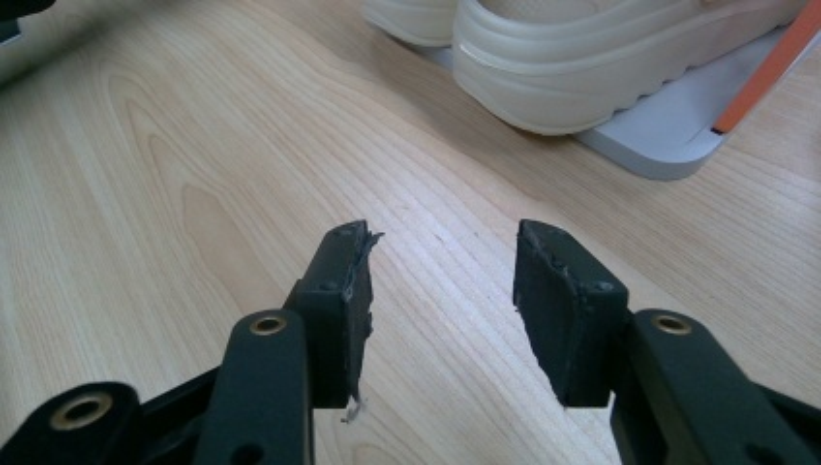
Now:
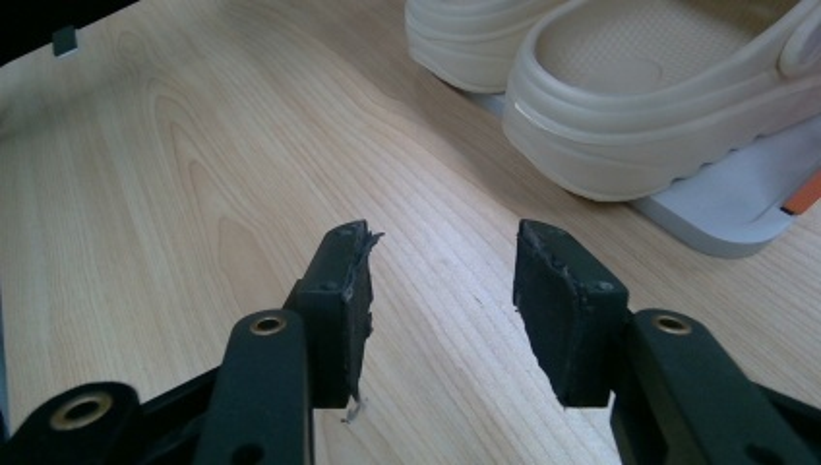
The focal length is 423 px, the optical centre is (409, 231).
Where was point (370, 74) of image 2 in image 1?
[325, 40]
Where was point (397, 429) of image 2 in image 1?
[368, 360]
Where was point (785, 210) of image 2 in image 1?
[715, 130]
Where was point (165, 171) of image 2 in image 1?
[124, 147]
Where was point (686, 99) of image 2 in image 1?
[615, 25]
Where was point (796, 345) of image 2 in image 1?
[728, 250]
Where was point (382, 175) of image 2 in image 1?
[341, 132]
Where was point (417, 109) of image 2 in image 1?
[372, 69]
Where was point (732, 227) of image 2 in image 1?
[669, 150]
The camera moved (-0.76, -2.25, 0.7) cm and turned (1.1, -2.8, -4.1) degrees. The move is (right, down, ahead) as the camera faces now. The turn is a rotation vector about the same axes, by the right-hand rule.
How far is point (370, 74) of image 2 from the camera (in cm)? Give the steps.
Same point in image 1: (325, 40)
Lens distortion: small
With the camera's turn undone = (325, 40) rotated by (-1.1, 2.8, 4.1) degrees = (360, 46)
Disparity in y = 46 - 74 = -28 px
Pixels from centre = 46 - 231 = -185 px
Depth = (focal length * move down - pixels from centre * move ahead) / disparity = (423 * (-2.25) - (-185) * 0.7) / (-28) = (-951.75 - (-129.5)) / (-28) = -822.25 / (-28) = 29.4 cm
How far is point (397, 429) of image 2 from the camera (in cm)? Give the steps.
Same point in image 1: (368, 360)
Lens distortion: small
With the camera's turn undone = (368, 360) rotated by (-1.1, 2.8, 4.1) degrees = (379, 366)
Disparity in y = 366 - 429 = -63 px
Pixels from centre = 366 - 231 = 135 px
Depth = (focal length * move down - pixels from centre * move ahead) / disparity = (423 * (-2.25) - 135 * 0.7) / (-63) = (-951.75 - 94.5) / (-63) = -1046.25 / (-63) = 16.6 cm
